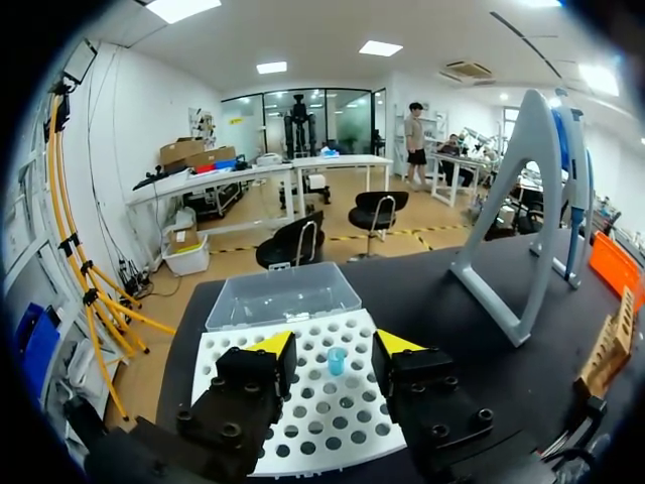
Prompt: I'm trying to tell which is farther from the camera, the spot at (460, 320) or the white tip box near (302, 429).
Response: The spot at (460, 320).

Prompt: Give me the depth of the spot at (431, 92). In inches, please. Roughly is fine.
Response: 134 in.

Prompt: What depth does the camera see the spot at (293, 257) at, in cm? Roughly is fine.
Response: 107 cm.

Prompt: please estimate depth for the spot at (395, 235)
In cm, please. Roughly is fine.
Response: 204 cm.

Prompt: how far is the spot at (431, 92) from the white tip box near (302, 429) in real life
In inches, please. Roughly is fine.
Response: 213 in.

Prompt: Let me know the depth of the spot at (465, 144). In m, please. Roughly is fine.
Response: 2.42 m.

